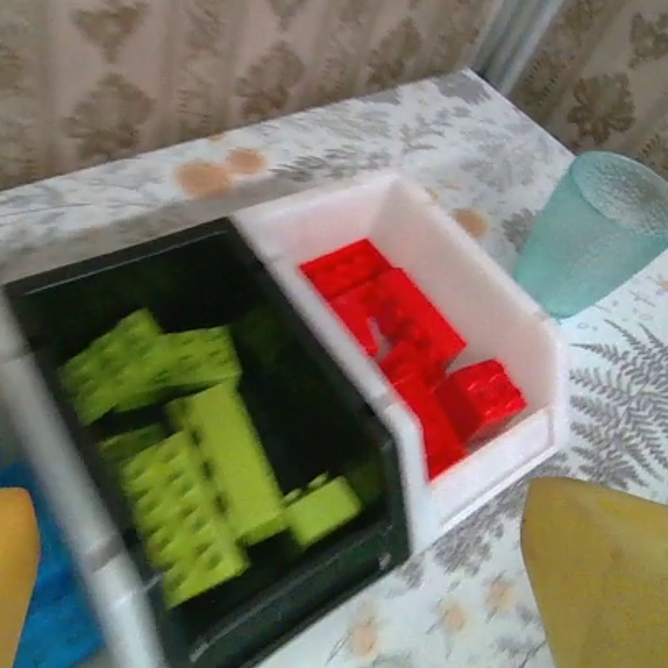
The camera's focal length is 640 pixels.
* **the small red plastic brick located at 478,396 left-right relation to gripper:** Right.
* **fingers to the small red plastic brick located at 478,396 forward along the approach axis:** 20.9 cm.
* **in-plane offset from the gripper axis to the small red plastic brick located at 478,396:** Right: 11.0 cm, down: 13.1 cm.
